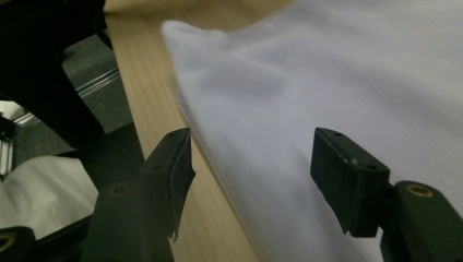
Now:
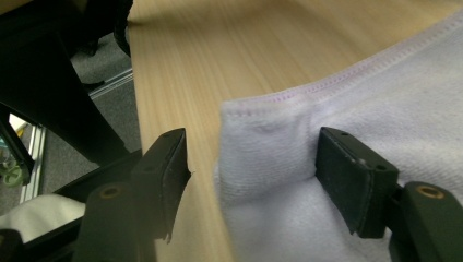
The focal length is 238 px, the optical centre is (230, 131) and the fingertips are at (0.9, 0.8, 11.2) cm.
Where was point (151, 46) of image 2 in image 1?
[127, 31]
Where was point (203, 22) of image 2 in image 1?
[167, 10]
